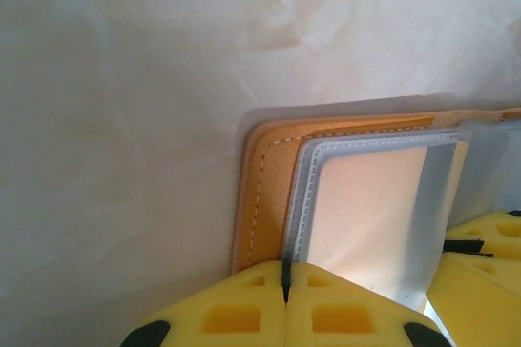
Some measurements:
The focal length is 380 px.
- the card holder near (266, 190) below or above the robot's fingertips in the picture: above
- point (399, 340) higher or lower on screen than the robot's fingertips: lower
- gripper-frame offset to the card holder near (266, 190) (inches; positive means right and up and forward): -0.2, 1.1, 0.0
